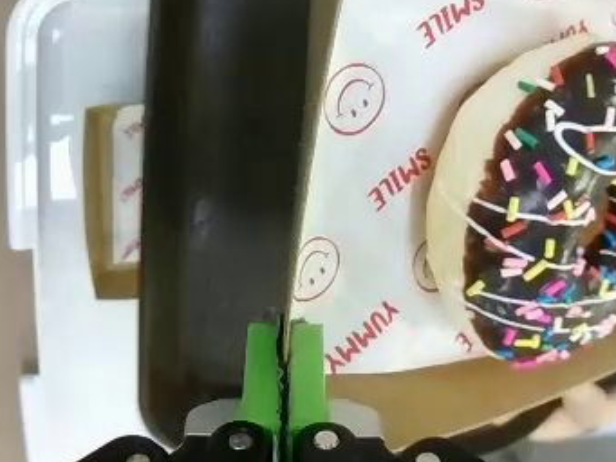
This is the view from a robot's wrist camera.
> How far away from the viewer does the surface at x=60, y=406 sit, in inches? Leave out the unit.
18.1
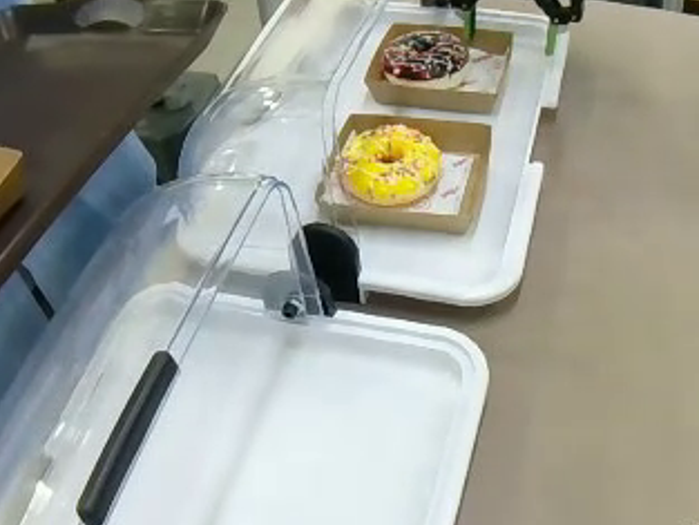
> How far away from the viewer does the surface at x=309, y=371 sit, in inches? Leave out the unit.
24.2
